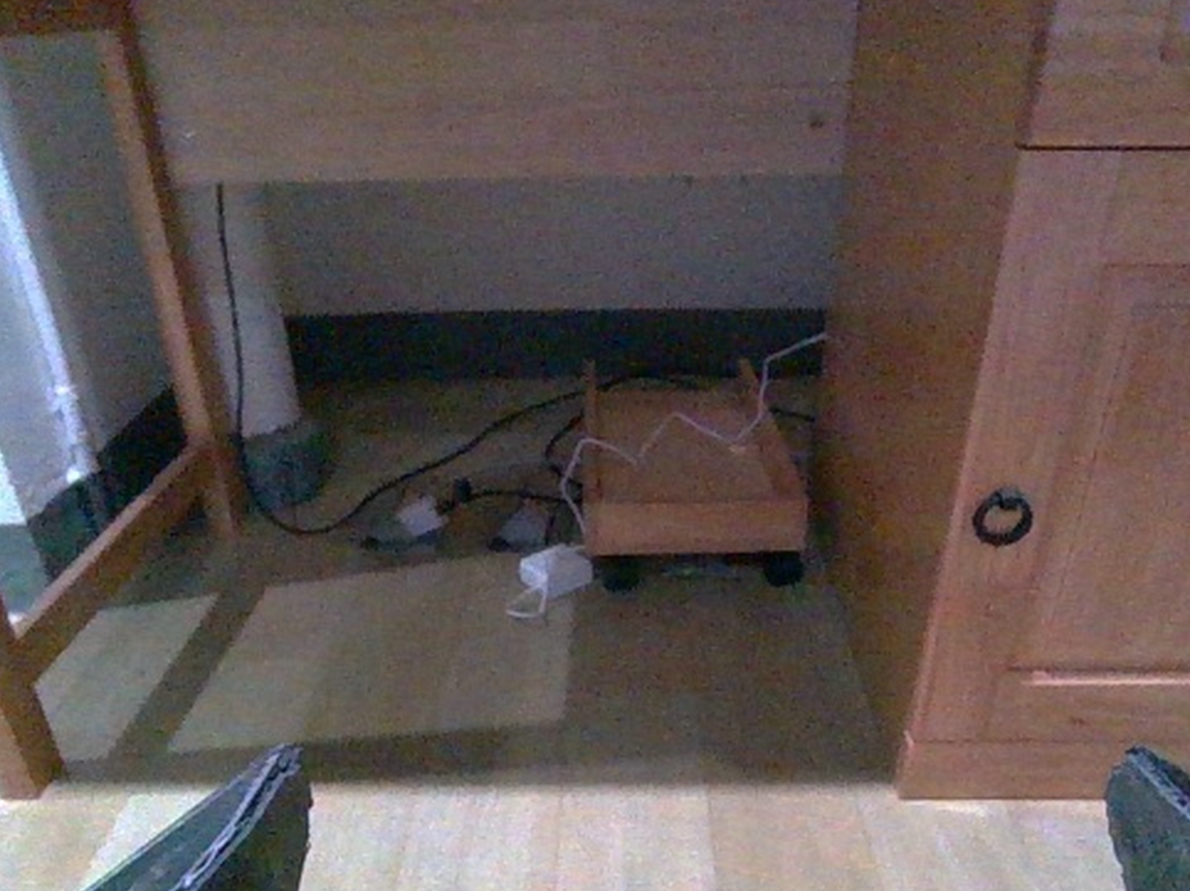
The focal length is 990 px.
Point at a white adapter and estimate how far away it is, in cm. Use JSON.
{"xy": [556, 571], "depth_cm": 113.9}
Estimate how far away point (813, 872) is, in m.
0.790
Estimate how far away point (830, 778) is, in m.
0.883
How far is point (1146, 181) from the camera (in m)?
0.599
